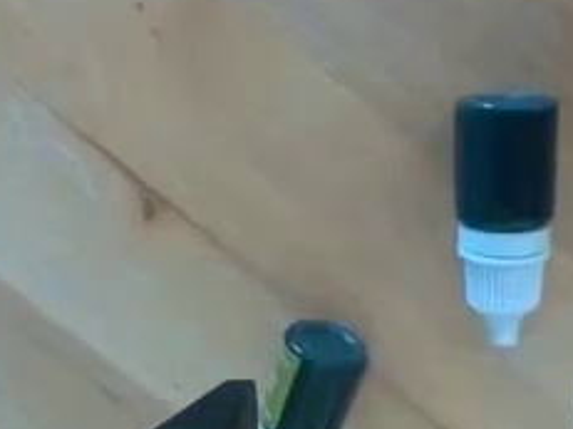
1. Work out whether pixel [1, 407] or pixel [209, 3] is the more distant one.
pixel [1, 407]
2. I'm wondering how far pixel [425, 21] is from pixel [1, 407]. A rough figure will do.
approx. 146 mm
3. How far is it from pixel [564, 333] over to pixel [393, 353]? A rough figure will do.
approx. 37 mm
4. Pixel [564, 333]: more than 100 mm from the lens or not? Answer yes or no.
yes
